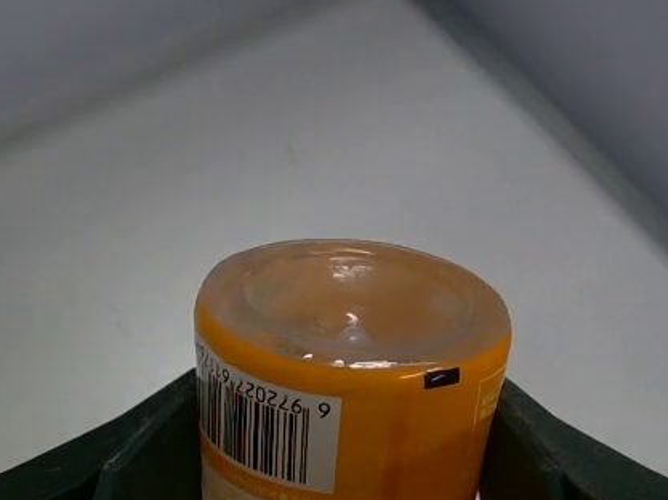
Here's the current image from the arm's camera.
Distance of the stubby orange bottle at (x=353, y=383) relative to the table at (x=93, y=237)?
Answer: Roughly 467 mm.
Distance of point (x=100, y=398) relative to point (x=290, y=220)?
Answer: Roughly 209 mm.
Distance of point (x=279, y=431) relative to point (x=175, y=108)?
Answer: Roughly 527 mm.
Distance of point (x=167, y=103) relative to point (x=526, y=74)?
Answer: Roughly 364 mm.
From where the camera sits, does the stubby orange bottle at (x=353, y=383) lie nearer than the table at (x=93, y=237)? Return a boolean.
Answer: True
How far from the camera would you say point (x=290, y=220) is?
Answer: Roughly 547 mm.
